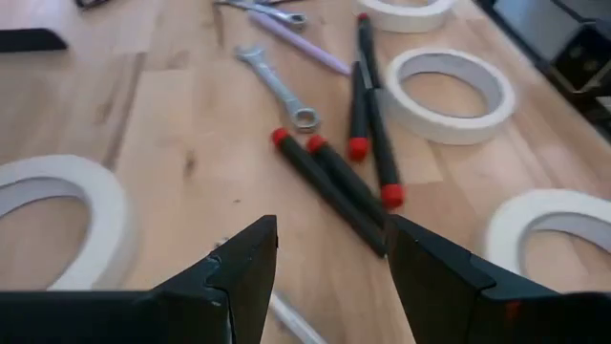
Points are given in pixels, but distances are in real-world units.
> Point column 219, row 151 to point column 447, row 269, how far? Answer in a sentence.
Between point column 219, row 151 and point column 447, row 269, the distance is 18.4 cm.
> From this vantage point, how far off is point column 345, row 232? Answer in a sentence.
The camera sees point column 345, row 232 at a depth of 18.7 cm.
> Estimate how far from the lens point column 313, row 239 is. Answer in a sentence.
In this image, the depth of point column 313, row 239 is roughly 18.4 cm.
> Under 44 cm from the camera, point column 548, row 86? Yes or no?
yes
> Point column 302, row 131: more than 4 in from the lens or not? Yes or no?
yes
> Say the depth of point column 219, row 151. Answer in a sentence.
The camera sees point column 219, row 151 at a depth of 22.3 cm.
